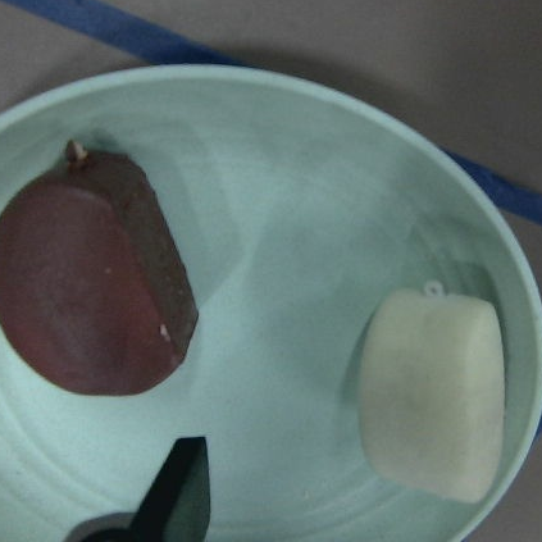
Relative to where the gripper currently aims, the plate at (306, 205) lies 0.9 in to the left and 2.5 in up.
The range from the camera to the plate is 7.1 in.
